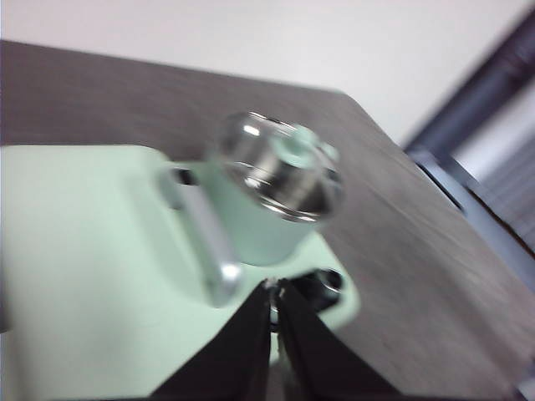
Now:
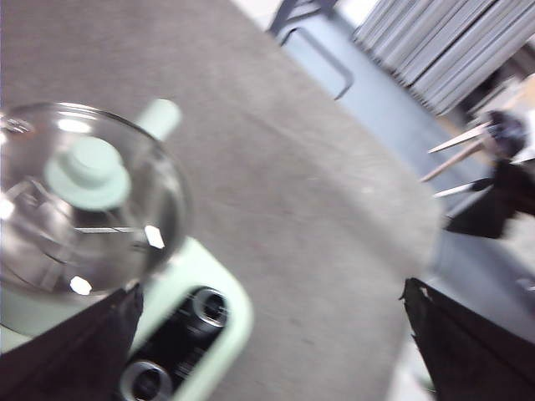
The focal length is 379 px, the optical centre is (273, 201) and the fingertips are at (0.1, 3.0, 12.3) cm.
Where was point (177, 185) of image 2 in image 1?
[337, 187]
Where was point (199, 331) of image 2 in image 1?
[318, 295]
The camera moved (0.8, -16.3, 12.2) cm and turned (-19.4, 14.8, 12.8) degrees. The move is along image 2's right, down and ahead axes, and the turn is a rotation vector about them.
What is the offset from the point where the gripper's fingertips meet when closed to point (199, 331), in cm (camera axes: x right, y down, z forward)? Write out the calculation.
Match in image 1: (318, 295)
Lens distortion: small
Corrected for the turn = (318, 295) rotated by (19.4, -14.8, -12.8) degrees = (225, 164)
Shift in y = 164 - 331 = -167 px
Pixels from centre = 164 - 201 = -37 px
Depth = (focal length * move down - pixels from centre * move ahead) / shift = (379 * (-16.3) - (-37) * 12.2) / (-167) = (-6177.7 - (-451.4)) / (-167) = -5726.3 / (-167) = 34.3 cm
Right of the camera = (x - centre x) * depth / focal length = (199 - 273) * 34.3 / 379 = -6.7 cm
Down from the camera = (y - centre y) * depth / focal length = (331 - 201) * 34.3 / 379 = 11.8 cm
From the fingertips = (right, down, depth) - fingertips = (-6.7, 11.8, 34.3) - (0.1, 3.0, 12.3) = (-6.8, 8.8, 22.0) cm
Would closing now pinch that exact spot? no
